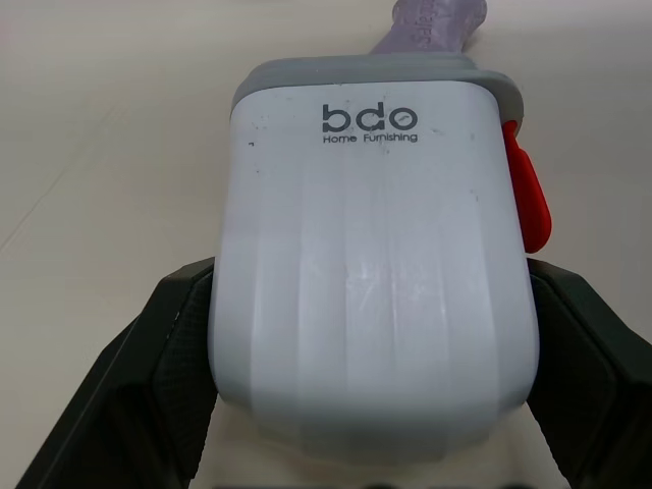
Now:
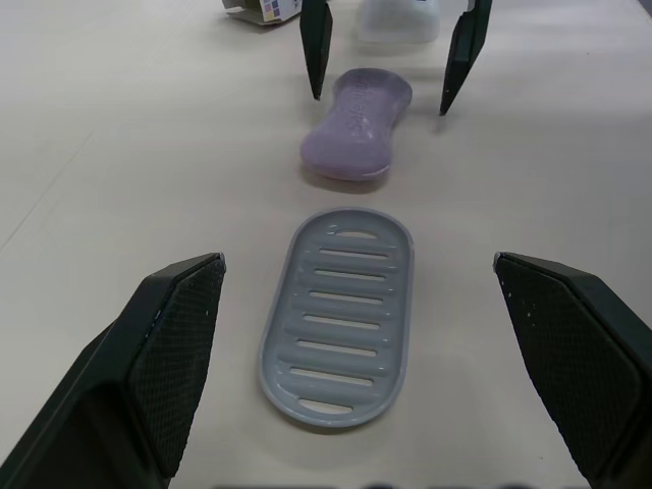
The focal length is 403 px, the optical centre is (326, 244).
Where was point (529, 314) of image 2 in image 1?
on the gripper
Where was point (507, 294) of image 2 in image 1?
on the gripper
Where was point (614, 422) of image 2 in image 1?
on the gripper
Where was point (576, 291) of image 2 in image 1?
on the gripper
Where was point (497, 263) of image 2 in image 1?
on the gripper
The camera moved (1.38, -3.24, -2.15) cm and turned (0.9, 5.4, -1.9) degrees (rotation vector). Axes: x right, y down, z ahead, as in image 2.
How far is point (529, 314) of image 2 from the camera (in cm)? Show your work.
Same point in image 1: it moves with the camera, so can't triangulate
Estimated depth: about 8.7 cm
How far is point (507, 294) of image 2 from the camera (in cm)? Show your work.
Same point in image 1: it moves with the camera, so can't triangulate
Estimated depth: about 9.9 cm
